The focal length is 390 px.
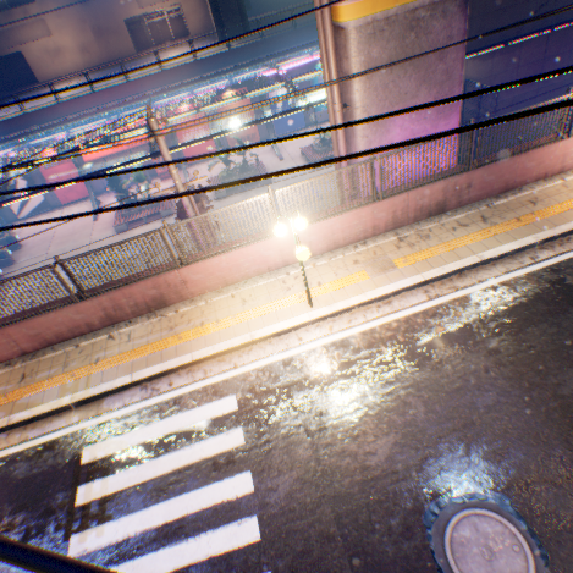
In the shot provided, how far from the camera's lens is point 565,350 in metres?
7.39

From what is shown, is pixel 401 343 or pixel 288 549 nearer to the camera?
pixel 288 549

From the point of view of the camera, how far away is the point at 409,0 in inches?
331

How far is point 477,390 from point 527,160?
651cm

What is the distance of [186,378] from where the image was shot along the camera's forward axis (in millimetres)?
8537

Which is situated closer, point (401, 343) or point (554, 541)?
point (554, 541)

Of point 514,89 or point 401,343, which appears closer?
point 401,343

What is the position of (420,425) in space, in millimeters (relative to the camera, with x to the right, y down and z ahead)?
(2262, 2342, 6901)

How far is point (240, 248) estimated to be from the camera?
950cm

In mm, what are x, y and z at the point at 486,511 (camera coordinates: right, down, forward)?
(2823, 3166, 5879)

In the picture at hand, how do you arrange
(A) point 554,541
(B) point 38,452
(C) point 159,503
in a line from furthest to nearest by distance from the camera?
(B) point 38,452
(C) point 159,503
(A) point 554,541

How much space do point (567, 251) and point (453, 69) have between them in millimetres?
5180

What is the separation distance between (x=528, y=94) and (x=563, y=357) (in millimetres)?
20505

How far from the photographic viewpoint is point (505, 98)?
21.4 metres

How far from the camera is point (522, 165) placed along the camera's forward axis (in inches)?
401

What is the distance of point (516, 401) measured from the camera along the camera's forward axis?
689cm

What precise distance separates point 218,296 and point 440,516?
21.0 ft

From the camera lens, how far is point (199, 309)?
971 cm

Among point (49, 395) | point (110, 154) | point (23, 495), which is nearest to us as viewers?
point (23, 495)

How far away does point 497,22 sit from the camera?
736 inches

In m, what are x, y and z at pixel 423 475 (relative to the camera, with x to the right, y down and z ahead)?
(2.10, 2.91, 6.35)

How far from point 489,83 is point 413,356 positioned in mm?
19430

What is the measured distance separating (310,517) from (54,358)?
711 centimetres
